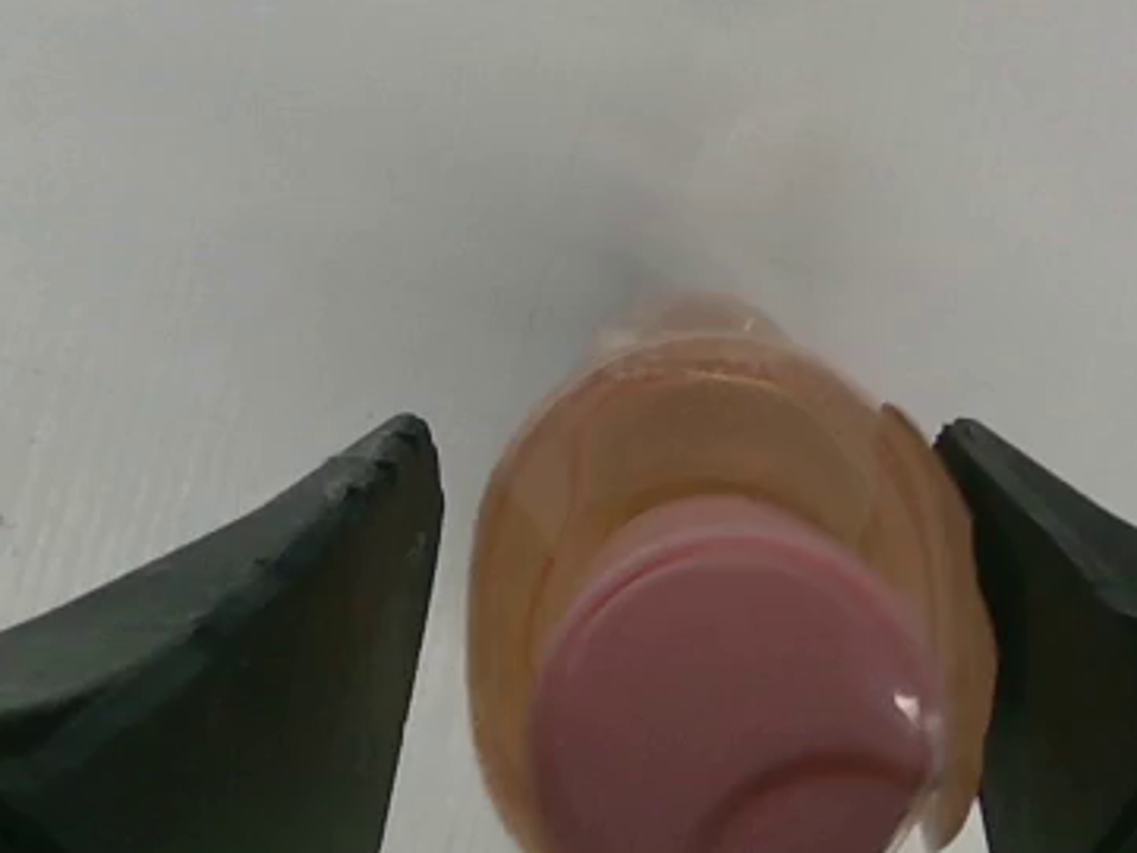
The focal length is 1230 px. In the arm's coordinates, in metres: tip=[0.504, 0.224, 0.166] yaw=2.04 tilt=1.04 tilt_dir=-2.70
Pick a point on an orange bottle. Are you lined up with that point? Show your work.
Orange bottle: pixel (732, 640)
Where the gripper would land, going straight down: (685, 446)
Gap right in the picture: about 0.002 m
Gap up in the picture: about -0.017 m
Picture right, in the arm's axes = (cos(yaw), sin(yaw)) = (cos(2.04), sin(2.04)) = (-0.452, 0.892)
Picture up, in the arm's axes = (-sin(yaw), cos(yaw)) = (-0.892, -0.452)
Move = gap right * picture right + gap up * picture up = 0.002 * (-0.452, 0.892) + (-0.017) * (-0.892, -0.452) = (0.014, 0.009) m
Target = tip + move = (0.504, 0.224) + (0.014, 0.009) = (0.518, 0.233) m
Length of the move = sqrt(0.014^2 + 0.009^2) = 0.017 m
Lined up (within 0.02 m)? 0.017 < 0.02, so yes
